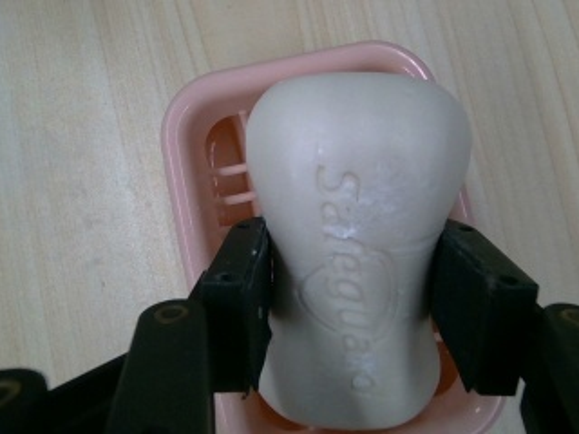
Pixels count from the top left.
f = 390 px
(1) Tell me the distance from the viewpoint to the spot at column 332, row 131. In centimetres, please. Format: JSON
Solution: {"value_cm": 7.6}
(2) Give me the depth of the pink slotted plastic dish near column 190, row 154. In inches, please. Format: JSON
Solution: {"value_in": 4.6}
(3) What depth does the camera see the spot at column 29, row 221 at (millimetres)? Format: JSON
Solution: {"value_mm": 150}
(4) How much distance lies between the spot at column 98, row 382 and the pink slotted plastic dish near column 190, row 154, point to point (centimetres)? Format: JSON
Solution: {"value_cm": 7.0}
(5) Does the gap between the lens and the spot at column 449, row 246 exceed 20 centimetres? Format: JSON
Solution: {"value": false}
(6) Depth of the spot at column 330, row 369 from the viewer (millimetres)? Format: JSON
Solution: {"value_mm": 82}
